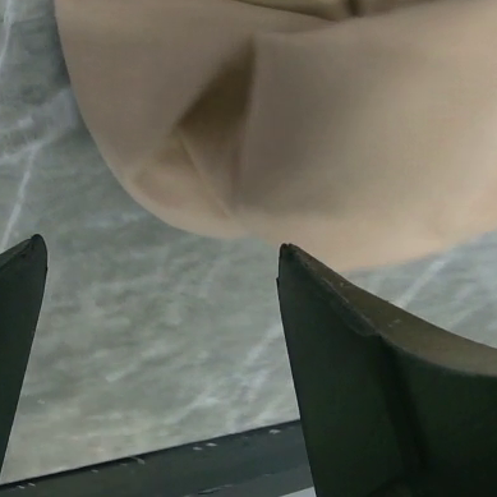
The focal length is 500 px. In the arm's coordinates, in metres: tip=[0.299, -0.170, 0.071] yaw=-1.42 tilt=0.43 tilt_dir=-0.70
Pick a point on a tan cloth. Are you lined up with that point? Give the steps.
Tan cloth: pixel (343, 69)
Where the gripper would land: (122, 169)
Error right in the image ~ 0.055 m
Error up in the image ~ 0.049 m
Image right, in the arm's axes = (cos(yaw), sin(yaw)) = (cos(-1.42), sin(-1.42)) = (0.150, -0.989)
Image up, in the arm's axes = (-sin(yaw), cos(yaw)) = (0.989, 0.150)
Move = error right * image right + error up * image up = 0.055 * (0.150, -0.989) + 0.049 * (0.989, 0.150) = (0.057, -0.047) m
Target = tip + move = (0.299, -0.170) + (0.057, -0.047) = (0.356, -0.217) m
Length of the move = sqrt(0.057**2 + (-0.047)**2) = 0.074 m
Lined up (within 0.02 m)? 0.074 >= 0.02, so no
